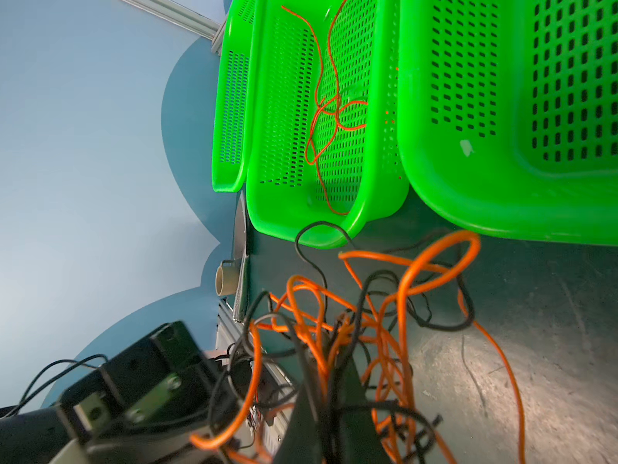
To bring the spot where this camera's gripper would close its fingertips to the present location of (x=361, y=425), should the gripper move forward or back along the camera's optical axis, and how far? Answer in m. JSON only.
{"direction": "back", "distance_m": 0.033}

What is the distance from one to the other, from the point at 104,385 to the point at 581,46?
36.1cm

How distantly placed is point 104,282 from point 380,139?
2.563ft

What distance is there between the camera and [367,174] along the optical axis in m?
0.19

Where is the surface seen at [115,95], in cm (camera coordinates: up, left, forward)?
(31.7, 47.9, 65.1)

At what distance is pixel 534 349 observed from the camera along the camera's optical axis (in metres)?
0.18

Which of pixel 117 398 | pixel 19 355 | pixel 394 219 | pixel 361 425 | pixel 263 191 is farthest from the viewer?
pixel 19 355

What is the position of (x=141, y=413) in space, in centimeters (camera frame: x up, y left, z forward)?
(-9.1, 9.1, 15.1)

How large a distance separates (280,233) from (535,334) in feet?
0.79

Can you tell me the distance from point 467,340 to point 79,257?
32.20 inches

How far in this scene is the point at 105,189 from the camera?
667 millimetres

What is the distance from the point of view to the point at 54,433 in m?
0.18

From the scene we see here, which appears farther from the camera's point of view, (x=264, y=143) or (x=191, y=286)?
(x=191, y=286)

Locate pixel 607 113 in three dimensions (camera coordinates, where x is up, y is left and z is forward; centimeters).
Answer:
(6.9, -18.7, 15.0)

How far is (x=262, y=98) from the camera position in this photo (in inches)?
15.76

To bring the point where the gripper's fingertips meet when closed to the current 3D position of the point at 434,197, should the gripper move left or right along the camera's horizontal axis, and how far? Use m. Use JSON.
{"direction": "right", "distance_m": 0.067}

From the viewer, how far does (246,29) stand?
582 mm

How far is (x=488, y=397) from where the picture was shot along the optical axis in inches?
8.12

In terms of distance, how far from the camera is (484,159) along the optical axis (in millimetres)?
174

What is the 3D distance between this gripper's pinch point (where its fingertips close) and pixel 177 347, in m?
0.12

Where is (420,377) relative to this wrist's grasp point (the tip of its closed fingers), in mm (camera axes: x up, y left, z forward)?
(-85, -104, 158)

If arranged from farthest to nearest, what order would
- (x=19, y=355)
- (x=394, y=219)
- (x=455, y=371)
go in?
(x=19, y=355), (x=394, y=219), (x=455, y=371)

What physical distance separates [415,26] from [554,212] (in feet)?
0.44

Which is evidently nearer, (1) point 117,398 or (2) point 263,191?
(1) point 117,398

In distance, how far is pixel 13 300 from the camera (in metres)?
0.61

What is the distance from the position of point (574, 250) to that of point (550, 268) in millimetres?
18

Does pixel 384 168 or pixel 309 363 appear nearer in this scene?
pixel 309 363
